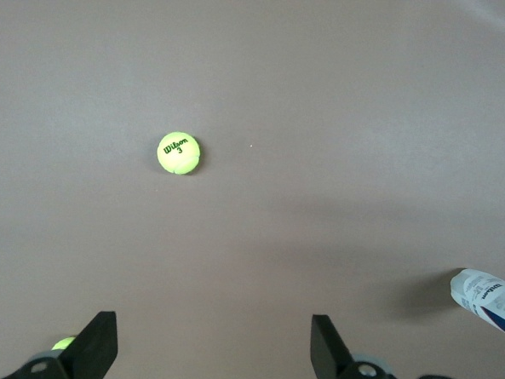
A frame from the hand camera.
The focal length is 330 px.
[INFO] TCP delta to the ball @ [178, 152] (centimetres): left: 7.9, up: 11.7, forward: 36.5
